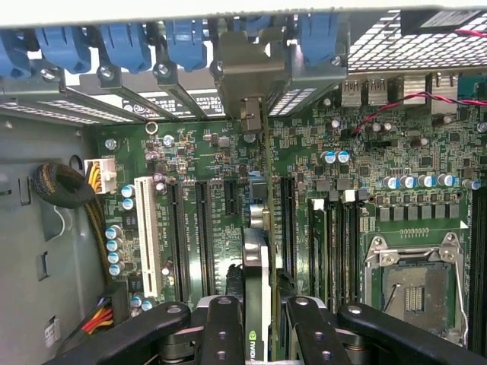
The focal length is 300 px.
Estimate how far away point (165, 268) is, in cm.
21.8
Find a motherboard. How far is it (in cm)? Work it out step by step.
Position in the image: (370, 205)
Edges: (117, 186), (471, 225)
Span in pixels = sqrt((471 - 117)^2 + (225 - 186)^2) = 356 px
True span: about 26.6 cm
Distance = focal length * true span / span in pixels = 300 * 26.6 / 356 = 22.4 cm
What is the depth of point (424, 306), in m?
0.229
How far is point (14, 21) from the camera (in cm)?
6.5
